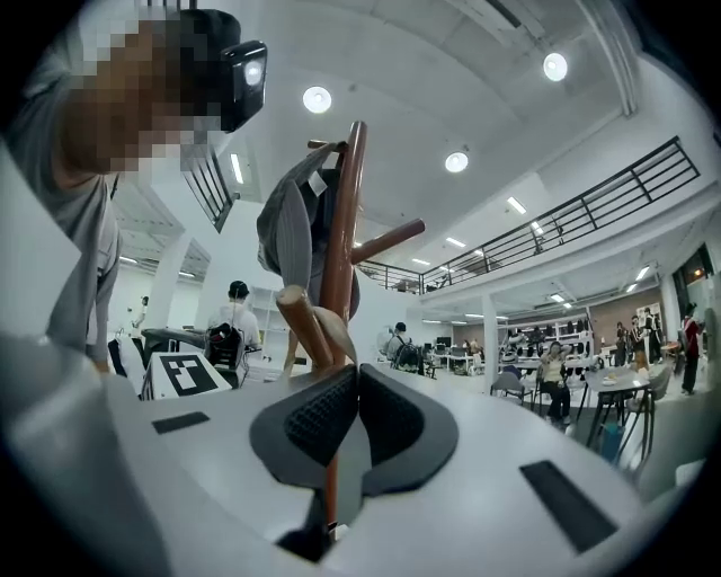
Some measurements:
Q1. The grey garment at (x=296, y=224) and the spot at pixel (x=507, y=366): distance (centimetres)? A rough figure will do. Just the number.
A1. 366

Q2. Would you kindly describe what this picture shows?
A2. A fisheye view shows a dark two-jawed gripper in front of a brown wooden stand with a grey cap on it, in a bright, white indoor space with several people, tables and an upper level.

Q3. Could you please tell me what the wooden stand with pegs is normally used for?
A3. It is normally used for hanging up things such as hats, coats and bags.

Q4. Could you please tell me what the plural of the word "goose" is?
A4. The plural of "goose" is "geese".

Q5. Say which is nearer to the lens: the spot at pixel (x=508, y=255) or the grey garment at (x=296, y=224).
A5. grey garment at (x=296, y=224)

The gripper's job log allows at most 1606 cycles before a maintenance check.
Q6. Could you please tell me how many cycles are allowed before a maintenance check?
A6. 1606 cycles

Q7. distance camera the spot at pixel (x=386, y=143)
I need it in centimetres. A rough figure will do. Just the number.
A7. 348

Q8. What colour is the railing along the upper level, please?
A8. The railing is black.

